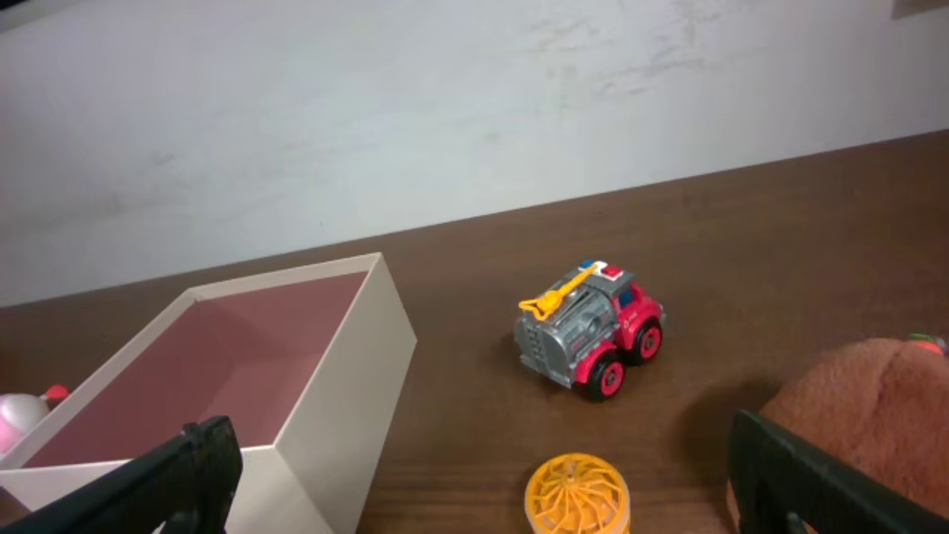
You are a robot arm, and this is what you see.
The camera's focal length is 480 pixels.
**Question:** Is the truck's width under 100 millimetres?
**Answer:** yes

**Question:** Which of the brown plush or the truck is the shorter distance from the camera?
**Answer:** the brown plush

